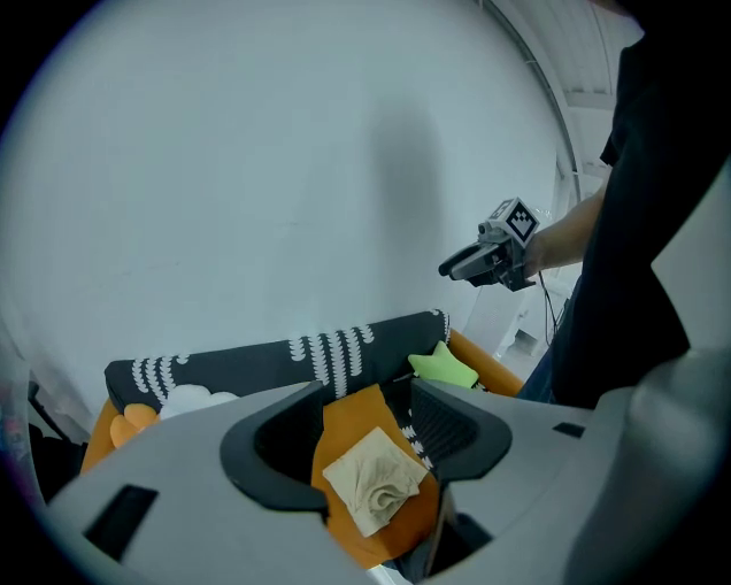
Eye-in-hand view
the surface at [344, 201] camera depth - 46.4 centimeters
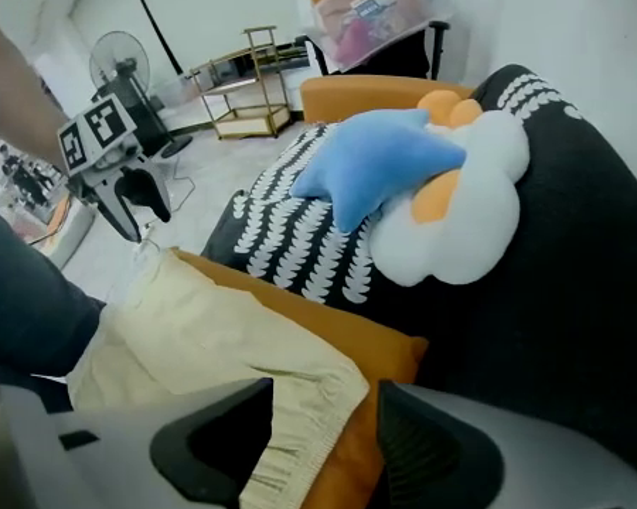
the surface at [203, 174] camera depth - 156.0 centimeters
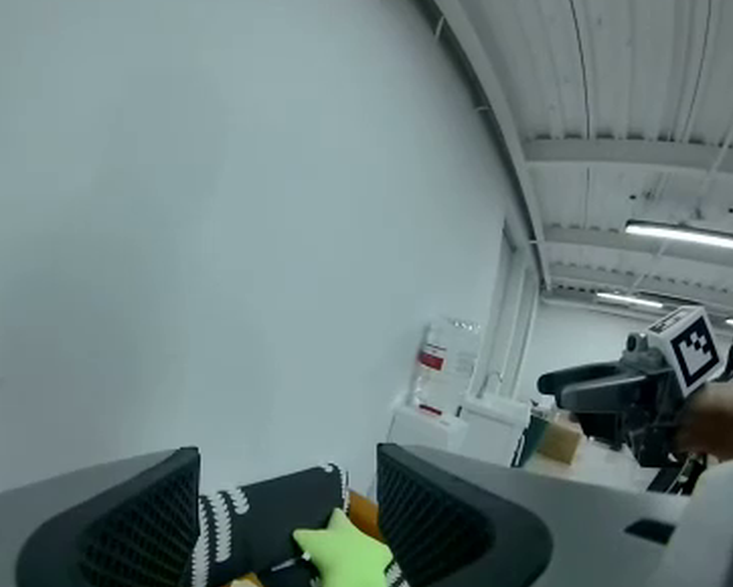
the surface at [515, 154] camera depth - 232.6 centimeters
